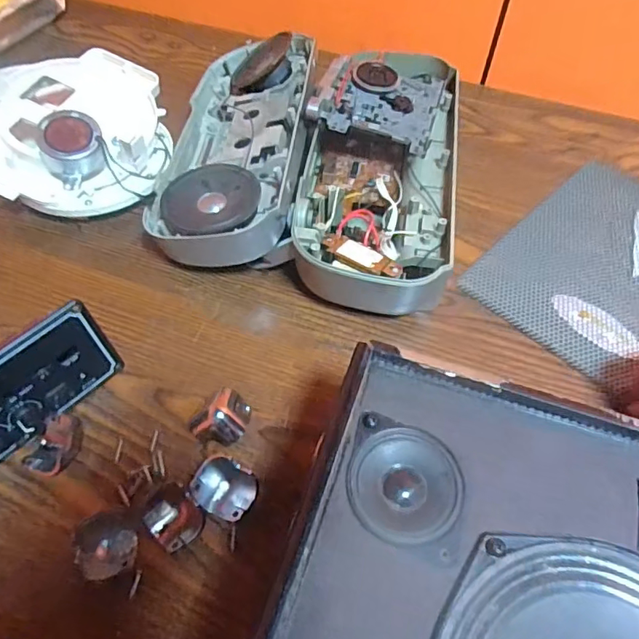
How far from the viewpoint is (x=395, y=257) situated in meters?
0.366

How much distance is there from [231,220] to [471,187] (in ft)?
0.722

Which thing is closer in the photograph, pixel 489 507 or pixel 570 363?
pixel 489 507

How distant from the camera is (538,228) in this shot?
0.440m

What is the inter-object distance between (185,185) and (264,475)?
21.9 centimetres

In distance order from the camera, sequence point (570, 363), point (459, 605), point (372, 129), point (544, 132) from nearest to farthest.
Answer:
point (459, 605)
point (570, 363)
point (372, 129)
point (544, 132)

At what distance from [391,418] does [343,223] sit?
18.7 centimetres

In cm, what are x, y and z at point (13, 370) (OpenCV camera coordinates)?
(-17.7, 3.0, 30.4)

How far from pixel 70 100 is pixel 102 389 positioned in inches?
9.90

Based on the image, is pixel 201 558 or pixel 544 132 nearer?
pixel 201 558

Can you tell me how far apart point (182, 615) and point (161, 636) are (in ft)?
0.044

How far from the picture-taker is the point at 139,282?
0.400 metres

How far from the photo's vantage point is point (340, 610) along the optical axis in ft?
0.678

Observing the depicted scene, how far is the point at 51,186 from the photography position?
410 mm

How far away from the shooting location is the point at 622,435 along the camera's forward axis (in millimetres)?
247

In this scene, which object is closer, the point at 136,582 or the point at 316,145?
the point at 136,582

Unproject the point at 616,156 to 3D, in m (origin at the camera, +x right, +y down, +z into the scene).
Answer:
(0.278, -0.153, 0.492)

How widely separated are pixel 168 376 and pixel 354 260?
0.150 m

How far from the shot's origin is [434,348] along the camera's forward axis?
1.234ft

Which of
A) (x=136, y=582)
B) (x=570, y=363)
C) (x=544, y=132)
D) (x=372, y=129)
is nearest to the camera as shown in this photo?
(x=136, y=582)

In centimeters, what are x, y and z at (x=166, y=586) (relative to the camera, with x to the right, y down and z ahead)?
(-8.4, 14.7, 28.9)

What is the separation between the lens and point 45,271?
401 millimetres

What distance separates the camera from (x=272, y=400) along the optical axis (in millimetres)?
353
